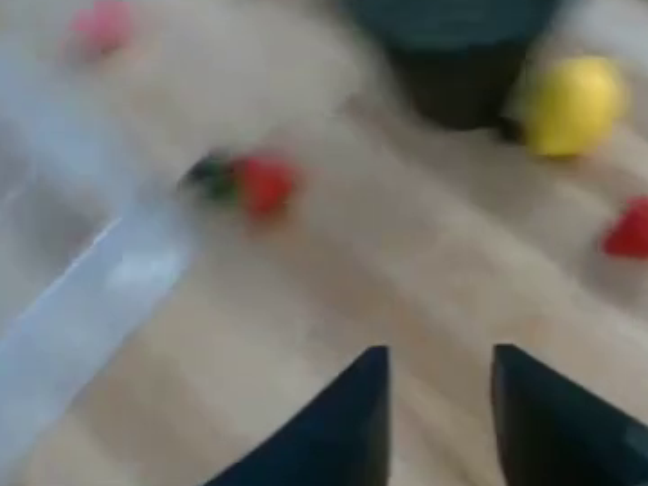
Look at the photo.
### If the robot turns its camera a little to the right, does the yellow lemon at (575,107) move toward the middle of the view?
yes

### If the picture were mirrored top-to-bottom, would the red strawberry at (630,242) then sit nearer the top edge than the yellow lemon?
yes

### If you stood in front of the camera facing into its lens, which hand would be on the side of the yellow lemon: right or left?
left

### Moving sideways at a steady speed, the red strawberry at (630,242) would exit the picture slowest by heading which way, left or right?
left

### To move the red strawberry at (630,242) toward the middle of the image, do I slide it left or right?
left

